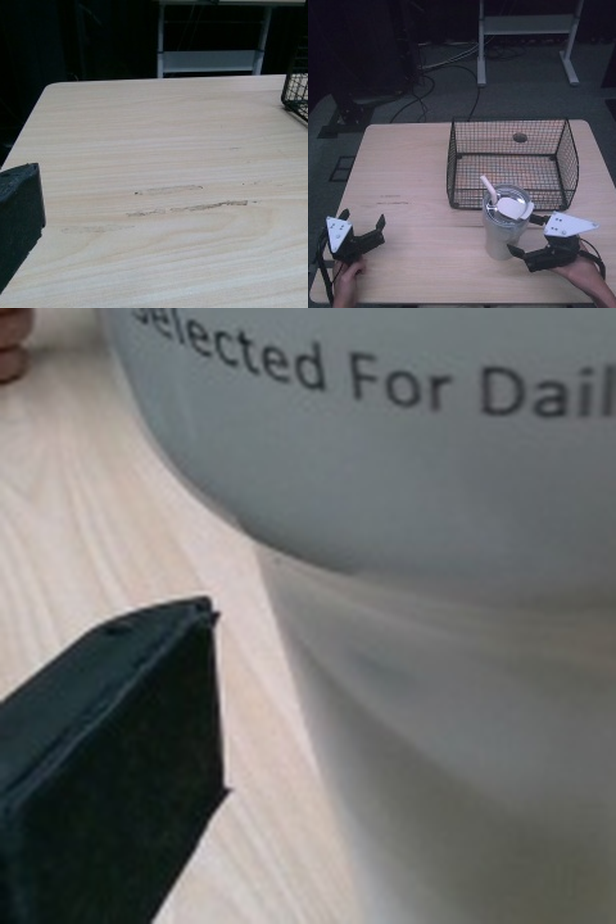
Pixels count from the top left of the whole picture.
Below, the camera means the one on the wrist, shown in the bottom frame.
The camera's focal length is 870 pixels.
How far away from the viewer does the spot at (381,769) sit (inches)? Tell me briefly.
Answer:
Along the camera's viewing axis, the spot at (381,769) is 4.3 inches out.
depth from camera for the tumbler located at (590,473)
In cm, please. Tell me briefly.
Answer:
Seen from the camera, the tumbler located at (590,473) lies at a depth of 5.8 centimeters.
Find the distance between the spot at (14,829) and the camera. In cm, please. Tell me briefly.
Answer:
The spot at (14,829) appears at a camera distance of 6.7 centimeters.
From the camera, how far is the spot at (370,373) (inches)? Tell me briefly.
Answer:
The depth of the spot at (370,373) is 2.3 inches.
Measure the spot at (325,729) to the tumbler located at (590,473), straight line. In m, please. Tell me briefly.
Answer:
The distance from the spot at (325,729) to the tumbler located at (590,473) is 0.067 meters.
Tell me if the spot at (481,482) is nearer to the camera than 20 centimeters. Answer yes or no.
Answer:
yes
